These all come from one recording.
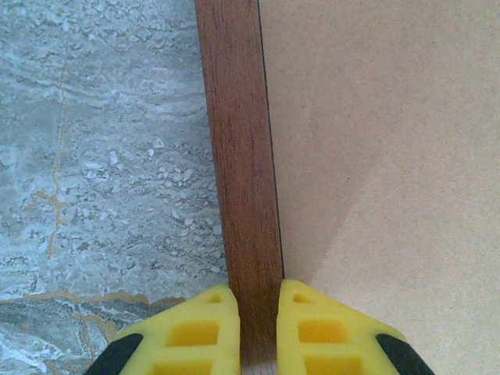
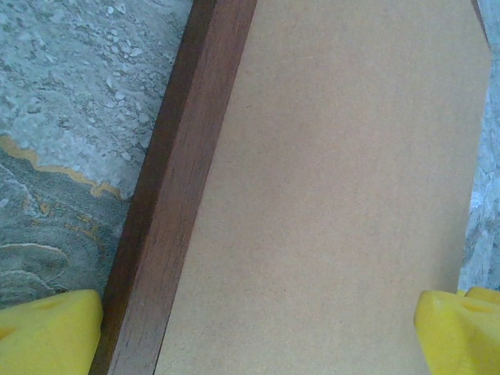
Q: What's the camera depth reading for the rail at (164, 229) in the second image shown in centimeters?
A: 9.8 cm
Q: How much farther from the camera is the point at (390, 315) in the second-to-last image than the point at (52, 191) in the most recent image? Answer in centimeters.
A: 2.4 cm
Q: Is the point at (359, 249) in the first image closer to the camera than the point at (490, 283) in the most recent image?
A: yep
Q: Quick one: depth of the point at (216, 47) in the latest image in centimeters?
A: 10.7 cm
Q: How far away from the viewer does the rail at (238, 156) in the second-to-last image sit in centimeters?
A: 8.1 cm
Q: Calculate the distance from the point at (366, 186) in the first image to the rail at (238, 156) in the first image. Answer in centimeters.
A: 4.6 cm
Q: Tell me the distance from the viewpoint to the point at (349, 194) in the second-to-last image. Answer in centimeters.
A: 10.1 cm
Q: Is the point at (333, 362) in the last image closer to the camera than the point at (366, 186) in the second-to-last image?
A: nope
